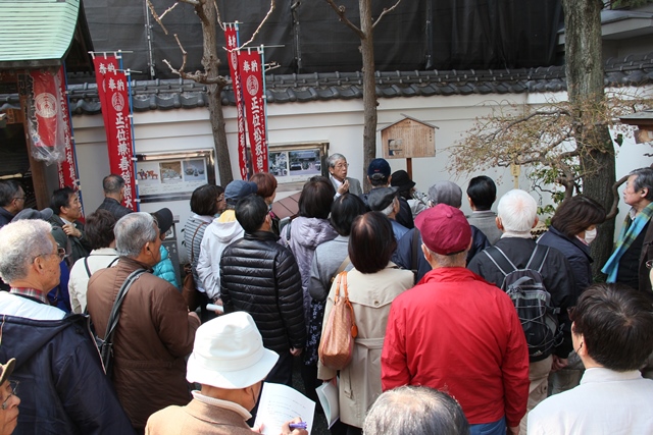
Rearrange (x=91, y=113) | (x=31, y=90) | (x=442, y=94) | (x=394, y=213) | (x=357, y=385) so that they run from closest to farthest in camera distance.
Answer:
1. (x=357, y=385)
2. (x=394, y=213)
3. (x=31, y=90)
4. (x=91, y=113)
5. (x=442, y=94)

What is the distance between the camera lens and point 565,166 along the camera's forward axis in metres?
5.18

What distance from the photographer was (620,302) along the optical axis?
206 centimetres

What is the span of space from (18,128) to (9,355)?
238 inches

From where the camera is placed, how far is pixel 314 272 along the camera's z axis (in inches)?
143

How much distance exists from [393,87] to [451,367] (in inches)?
259

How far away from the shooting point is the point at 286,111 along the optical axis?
7.86 metres

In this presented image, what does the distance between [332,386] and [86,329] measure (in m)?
1.47

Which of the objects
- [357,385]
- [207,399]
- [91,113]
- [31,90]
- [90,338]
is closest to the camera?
[207,399]

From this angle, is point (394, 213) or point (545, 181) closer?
point (394, 213)

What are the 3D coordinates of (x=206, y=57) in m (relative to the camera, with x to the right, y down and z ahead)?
(-1.64, -2.19, 7.15)

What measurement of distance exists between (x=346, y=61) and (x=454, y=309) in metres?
8.02

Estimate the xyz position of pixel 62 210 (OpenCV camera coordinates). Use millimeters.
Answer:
(-2432, -66, 4828)

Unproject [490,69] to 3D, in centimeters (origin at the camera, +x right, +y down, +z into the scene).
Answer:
(313, -282, 999)

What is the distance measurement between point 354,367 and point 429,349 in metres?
0.72

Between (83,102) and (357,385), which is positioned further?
(83,102)

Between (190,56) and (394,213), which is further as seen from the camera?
(190,56)

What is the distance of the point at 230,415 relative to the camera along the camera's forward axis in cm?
191

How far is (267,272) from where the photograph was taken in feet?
11.6

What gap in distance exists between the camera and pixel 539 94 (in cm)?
894

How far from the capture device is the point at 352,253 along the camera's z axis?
9.89 ft

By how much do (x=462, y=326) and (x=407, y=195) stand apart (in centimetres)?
378

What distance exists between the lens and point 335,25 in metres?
9.60
